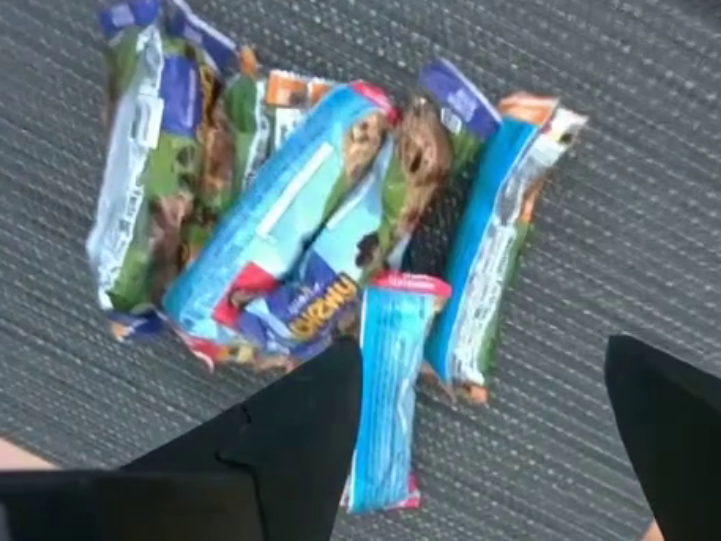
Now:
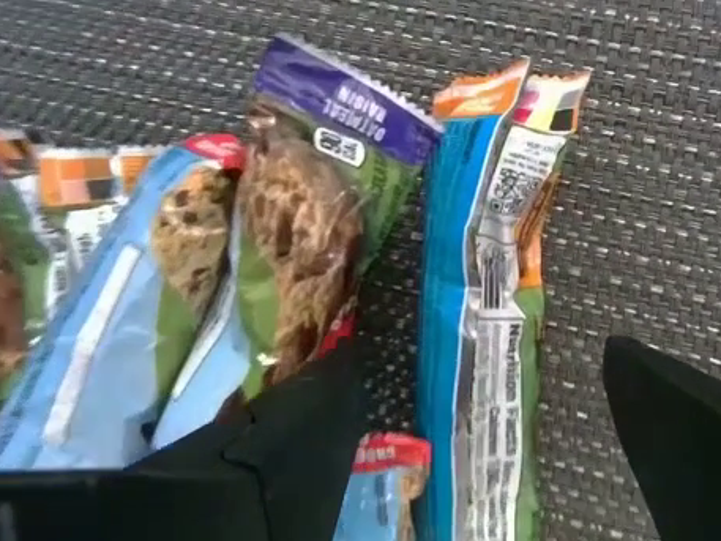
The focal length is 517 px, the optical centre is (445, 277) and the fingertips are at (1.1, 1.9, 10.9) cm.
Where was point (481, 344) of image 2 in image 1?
[492, 243]
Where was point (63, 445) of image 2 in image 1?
[266, 240]
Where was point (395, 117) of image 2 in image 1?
[480, 110]
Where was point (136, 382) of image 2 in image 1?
[309, 216]
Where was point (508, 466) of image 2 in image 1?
[487, 310]
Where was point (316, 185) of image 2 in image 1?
[437, 140]
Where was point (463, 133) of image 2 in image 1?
[512, 128]
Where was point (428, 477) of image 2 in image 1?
[446, 302]
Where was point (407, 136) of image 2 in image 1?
[483, 122]
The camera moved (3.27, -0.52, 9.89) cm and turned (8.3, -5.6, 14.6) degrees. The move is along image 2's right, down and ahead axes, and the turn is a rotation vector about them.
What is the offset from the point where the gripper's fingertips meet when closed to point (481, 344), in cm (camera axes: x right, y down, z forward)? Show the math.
Match in image 1: (492, 243)
Lens distortion: small
Corrected for the turn = (492, 243) rotated by (-8.3, 5.6, -14.6) degrees = (542, 300)
Shift in x = 542 - 481 = 61 px
Pixels from centre = 542 - 445 = 97 px
Depth = (focal length * move right - pixels from centre * move ahead) / shift = (517 * 3.27 - 97 * 9.89) / 61 = (1690.59 - 959.33) / 61 = 731.26 / 61 = 12.0 cm
Right of the camera = (x - centre x) * depth / focal length = (481 - 445) * 12.0 / 517 = 0.8 cm
Down from the camera = (y - centre y) * depth / focal length = (344 - 277) * 12.0 / 517 = 1.6 cm
Offset = (right, down, depth) - fingertips = (0.8, 1.6, 12.0) - (1.1, 1.9, 10.9) = (-0.3, -0.3, 1.1) cm
Between the fingers? maybe
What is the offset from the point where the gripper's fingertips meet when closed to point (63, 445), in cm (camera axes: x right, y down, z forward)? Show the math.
Match in image 1: (266, 240)
Lens distortion: small
Corrected for the turn = (266, 240) rotated by (-8.3, 5.6, -14.6) degrees = (326, 353)
Shift in x = 326 - 63 = 263 px
Pixels from centre = 326 - 445 = -119 px
Depth = (focal length * move right - pixels from centre * move ahead) / shift = (517 * 3.27 - (-119) * 9.89) / 263 = (1690.59 - (-1176.91)) / 263 = 2867.5 / 263 = 10.9 cm
Right of the camera ~ -8.2 cm
Down from the camera ~ 3.6 cm
Offset = (right, down, depth) - fingertips = (-8.2, 3.6, 10.9) - (1.1, 1.9, 10.9) = (-9.3, 1.7, 0.0) cm
Between the fingers? no
